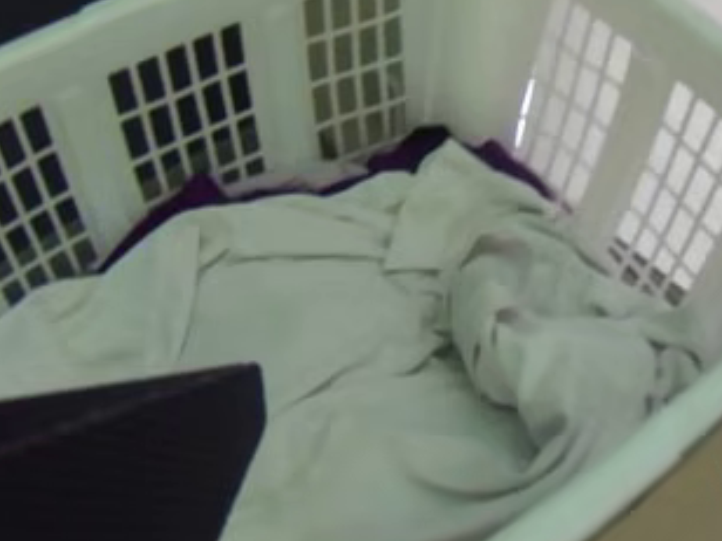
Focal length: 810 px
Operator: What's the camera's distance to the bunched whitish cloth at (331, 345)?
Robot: About 52.0 centimetres.
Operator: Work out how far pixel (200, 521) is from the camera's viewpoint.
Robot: Close to 9.4 centimetres.
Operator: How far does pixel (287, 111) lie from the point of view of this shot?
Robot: Around 60.0 centimetres.
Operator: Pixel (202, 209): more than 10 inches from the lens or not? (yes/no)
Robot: yes
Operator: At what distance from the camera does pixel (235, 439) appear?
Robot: 10.3 centimetres or so.
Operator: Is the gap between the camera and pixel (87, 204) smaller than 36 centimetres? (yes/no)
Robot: no
